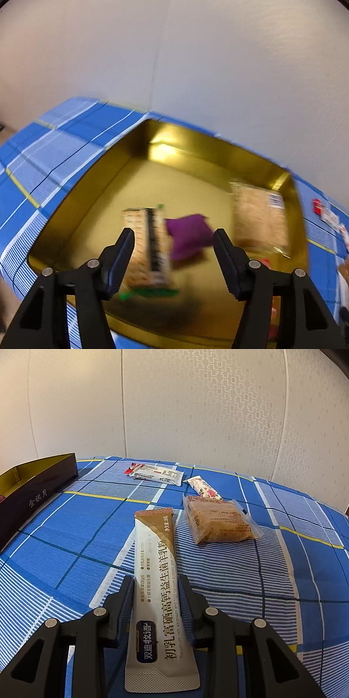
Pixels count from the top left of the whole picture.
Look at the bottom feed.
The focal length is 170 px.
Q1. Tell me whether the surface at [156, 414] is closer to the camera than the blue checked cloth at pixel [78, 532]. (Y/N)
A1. N

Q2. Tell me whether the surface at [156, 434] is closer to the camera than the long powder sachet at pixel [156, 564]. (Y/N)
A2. N

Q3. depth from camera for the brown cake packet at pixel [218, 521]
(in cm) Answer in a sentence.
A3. The estimated depth of the brown cake packet at pixel [218, 521] from the camera is 15.6 centimetres.

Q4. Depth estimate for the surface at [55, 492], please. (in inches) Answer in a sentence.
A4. The camera is separated from the surface at [55, 492] by 9.5 inches.

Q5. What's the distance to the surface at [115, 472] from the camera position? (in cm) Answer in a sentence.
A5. The depth of the surface at [115, 472] is 30.3 centimetres.

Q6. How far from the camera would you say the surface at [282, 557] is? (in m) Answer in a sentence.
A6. The z-distance from the camera to the surface at [282, 557] is 0.154 metres.

